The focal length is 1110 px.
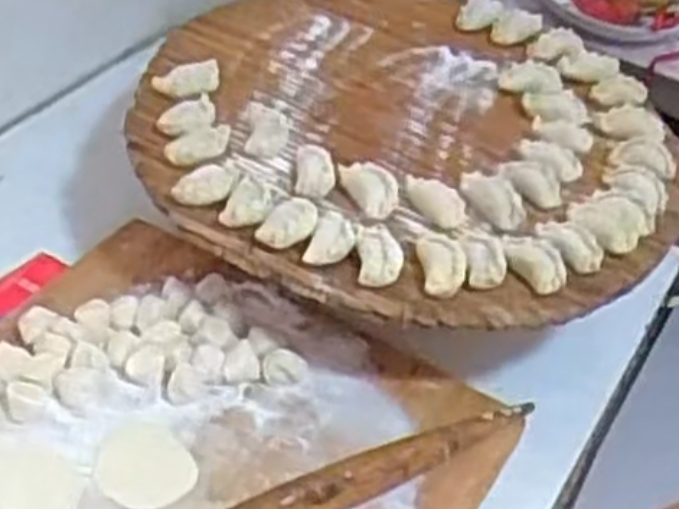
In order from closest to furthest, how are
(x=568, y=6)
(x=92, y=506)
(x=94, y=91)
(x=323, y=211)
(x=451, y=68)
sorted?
(x=92, y=506)
(x=323, y=211)
(x=451, y=68)
(x=94, y=91)
(x=568, y=6)

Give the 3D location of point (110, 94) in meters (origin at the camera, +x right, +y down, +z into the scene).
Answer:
(-0.231, -0.161, 1.124)

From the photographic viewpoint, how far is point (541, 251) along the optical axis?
80.4 cm

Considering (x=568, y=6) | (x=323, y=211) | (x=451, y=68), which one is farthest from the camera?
(x=568, y=6)

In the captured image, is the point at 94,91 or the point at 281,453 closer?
the point at 281,453

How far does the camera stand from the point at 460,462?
2.608ft

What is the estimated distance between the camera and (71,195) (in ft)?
3.510

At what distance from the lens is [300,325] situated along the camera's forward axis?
885 mm

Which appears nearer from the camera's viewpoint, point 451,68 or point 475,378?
point 475,378

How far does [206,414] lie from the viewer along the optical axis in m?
0.798

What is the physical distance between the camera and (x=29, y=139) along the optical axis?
1045 mm

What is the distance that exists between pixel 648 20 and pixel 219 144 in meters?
0.612

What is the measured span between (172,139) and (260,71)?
142 millimetres

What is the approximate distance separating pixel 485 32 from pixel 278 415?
0.458 metres

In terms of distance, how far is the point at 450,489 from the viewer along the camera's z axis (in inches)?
31.13

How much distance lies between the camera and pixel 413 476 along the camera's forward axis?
0.768 metres

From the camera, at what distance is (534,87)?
989 mm

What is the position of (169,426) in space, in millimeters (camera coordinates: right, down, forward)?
(-120, 122, 784)

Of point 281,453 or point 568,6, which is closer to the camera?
point 281,453

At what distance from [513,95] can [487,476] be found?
1.171 ft

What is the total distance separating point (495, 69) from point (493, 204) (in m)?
0.215

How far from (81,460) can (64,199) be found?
377mm

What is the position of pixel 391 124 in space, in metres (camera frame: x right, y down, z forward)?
(0.044, -0.110, 0.945)
